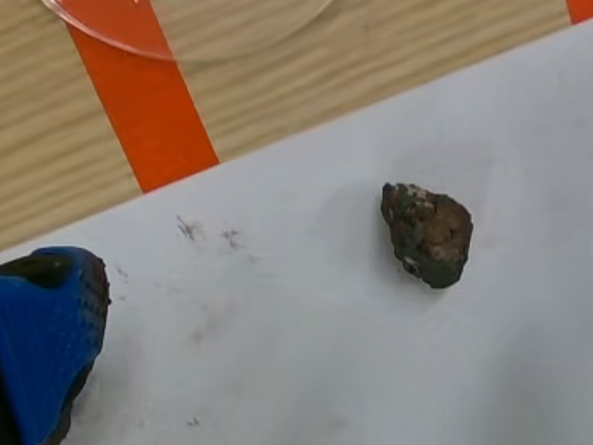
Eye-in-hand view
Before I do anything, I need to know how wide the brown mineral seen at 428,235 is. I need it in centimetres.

I'd estimate 1.8 centimetres.

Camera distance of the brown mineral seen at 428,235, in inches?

Estimated at 5.8 inches.

